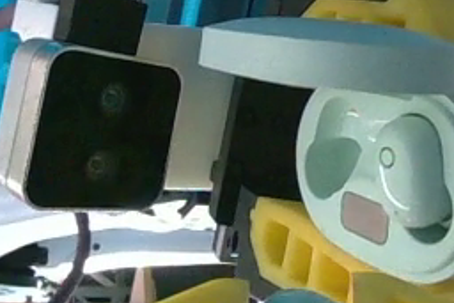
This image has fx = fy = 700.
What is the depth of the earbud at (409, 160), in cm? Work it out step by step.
Actual span ≈ 2.1 cm
Opposite edges: (402, 118), (422, 227)
Span in pixels = √((422 − 402)² + (227 − 118)²) = 111 px
Depth = focal length × actual span / span in pixels = 700 × 2.1 / 111 = 13.2 cm
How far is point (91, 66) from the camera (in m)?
0.177
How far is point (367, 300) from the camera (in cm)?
8.0
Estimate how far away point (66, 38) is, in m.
0.184
